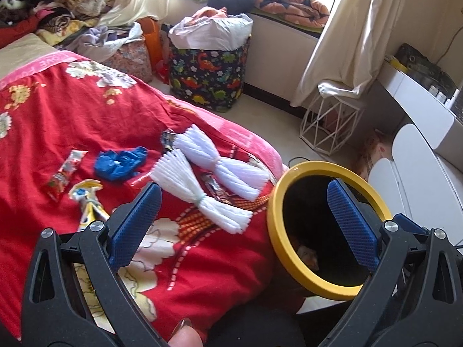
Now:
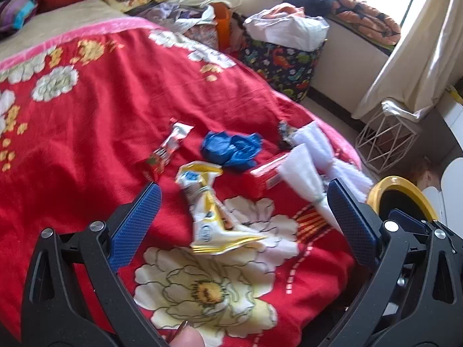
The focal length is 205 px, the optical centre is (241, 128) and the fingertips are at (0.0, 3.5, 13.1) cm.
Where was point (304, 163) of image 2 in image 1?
[177, 166]
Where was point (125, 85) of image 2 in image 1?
[41, 123]
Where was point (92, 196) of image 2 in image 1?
[20, 217]
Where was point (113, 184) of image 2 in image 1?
[31, 205]
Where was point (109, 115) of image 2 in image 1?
[30, 151]
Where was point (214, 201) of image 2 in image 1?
[97, 211]
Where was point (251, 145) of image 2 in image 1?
[132, 158]
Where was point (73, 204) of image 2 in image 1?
[12, 225]
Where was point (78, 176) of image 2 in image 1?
[12, 203]
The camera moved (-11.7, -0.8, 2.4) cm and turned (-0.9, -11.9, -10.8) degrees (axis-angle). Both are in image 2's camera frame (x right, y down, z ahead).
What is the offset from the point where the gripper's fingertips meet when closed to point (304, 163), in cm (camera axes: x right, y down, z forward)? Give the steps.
Match in image 1: (177, 166)
Lens distortion: too large to triangulate
Estimated depth ≈ 24.3 cm
Right of the camera ≈ 7.8 cm
Down from the camera ≈ 4.3 cm
From the fingertips = (right, down, depth) - fingertips = (7.8, 4.3, 24.3) - (0.0, 3.5, 13.1) = (7.8, 0.8, 11.2) cm
Would closing now pinch that exact spot? no
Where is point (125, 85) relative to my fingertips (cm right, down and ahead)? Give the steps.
Match in image 1: (41, 123)
Lens distortion: too large to triangulate
Estimated depth ≈ 27.5 cm
Right of the camera ≈ -17.9 cm
Down from the camera ≈ -6.6 cm
From the fingertips = (right, down, depth) - fingertips = (-17.9, -6.6, 27.5) - (0.0, 3.5, 13.1) = (-17.9, -10.1, 14.4) cm
Would closing now pinch that exact spot? no
